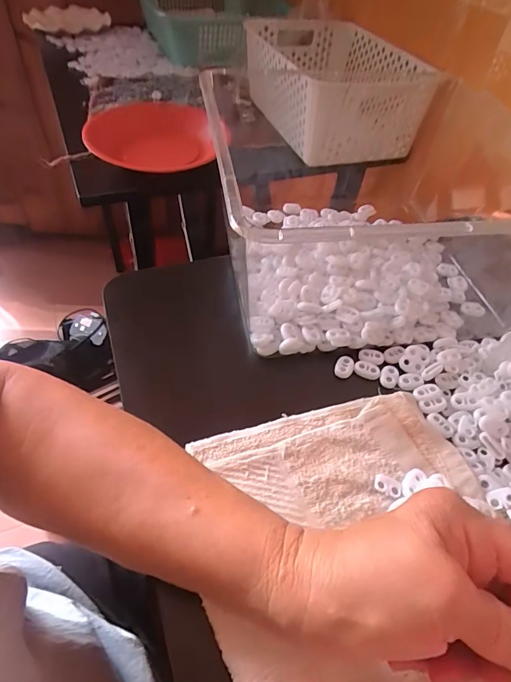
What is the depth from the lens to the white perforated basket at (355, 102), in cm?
66.9
